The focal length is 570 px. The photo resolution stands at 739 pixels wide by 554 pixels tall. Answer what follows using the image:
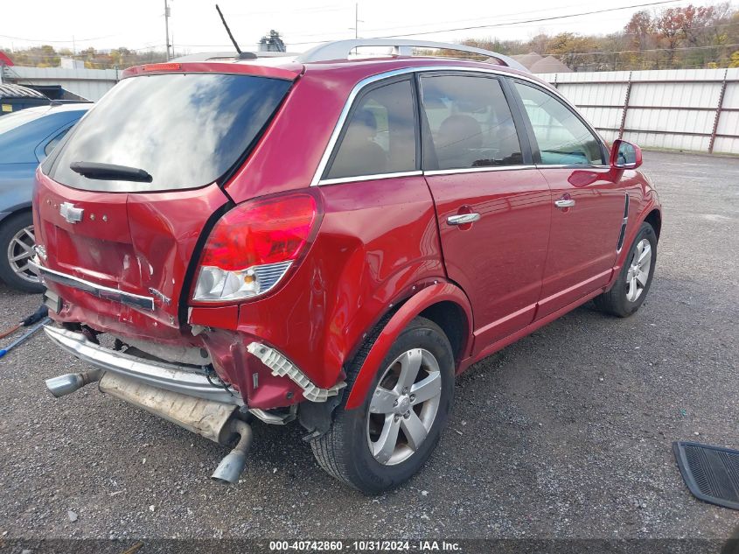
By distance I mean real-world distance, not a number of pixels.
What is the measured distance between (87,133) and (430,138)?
5.30 feet

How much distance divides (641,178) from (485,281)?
225 centimetres

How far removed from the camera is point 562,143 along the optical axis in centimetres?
365

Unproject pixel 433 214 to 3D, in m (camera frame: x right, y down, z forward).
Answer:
(0.28, -0.28, 2.53)

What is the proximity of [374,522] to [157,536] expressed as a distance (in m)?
0.90

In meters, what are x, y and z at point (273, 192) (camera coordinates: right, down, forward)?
(-0.35, -0.31, 2.08)

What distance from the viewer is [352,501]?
2562 millimetres

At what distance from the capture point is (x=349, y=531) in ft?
7.83

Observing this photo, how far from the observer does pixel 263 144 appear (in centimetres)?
214

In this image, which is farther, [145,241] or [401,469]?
[401,469]

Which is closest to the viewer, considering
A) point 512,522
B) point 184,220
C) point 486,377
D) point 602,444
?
point 184,220

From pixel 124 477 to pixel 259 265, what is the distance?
1419mm

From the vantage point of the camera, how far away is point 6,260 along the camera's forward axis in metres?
4.79

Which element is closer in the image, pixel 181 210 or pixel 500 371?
pixel 181 210

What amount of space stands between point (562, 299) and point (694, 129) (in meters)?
21.9

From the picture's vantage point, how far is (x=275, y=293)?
203 centimetres

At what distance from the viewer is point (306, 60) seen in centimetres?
250

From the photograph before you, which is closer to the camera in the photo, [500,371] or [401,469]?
[401,469]

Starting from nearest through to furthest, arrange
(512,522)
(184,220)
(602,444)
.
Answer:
(184,220), (512,522), (602,444)

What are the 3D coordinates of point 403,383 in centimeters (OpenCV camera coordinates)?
(15, 48, 255)

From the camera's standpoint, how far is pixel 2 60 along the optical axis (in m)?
16.4

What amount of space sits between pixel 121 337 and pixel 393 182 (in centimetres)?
137

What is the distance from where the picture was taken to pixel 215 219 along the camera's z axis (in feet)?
6.70
